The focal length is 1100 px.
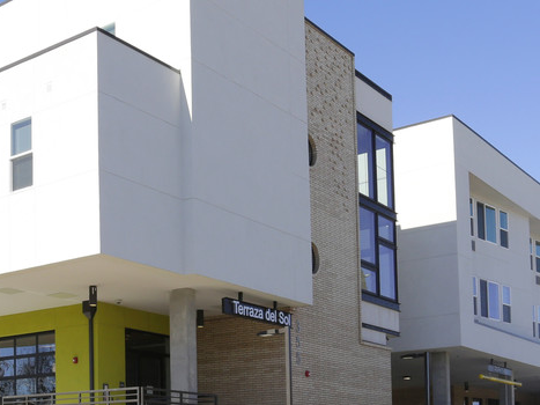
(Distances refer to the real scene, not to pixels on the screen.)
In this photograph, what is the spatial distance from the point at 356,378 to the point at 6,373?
10.3 metres

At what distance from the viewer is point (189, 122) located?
26047 mm

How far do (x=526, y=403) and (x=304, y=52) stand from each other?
40.0 meters

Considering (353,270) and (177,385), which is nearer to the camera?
(177,385)

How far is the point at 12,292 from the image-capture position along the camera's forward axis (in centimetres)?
2739

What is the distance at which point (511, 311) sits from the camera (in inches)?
1851

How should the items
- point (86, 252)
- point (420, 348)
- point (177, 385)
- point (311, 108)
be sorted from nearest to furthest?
point (86, 252) < point (177, 385) < point (311, 108) < point (420, 348)

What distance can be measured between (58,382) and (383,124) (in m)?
14.6

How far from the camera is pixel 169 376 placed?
31692 millimetres

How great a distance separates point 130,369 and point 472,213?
19149mm

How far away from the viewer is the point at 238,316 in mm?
27491

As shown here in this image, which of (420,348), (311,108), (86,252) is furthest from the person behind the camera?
(420,348)

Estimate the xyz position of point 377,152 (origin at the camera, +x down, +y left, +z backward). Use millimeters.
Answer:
(-1703, -3620, -37164)

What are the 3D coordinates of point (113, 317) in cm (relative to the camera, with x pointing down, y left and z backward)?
(314, 426, -2986)

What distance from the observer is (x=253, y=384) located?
2986 centimetres

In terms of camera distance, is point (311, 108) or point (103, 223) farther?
point (311, 108)

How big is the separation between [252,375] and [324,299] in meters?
3.29

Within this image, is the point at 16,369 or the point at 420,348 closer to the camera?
the point at 16,369

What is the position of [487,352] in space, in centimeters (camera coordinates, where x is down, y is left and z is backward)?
(563, -818, -4196)

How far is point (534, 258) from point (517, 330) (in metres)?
5.40

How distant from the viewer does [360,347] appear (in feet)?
109

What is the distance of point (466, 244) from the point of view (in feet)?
137

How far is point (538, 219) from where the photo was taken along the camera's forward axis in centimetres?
5075
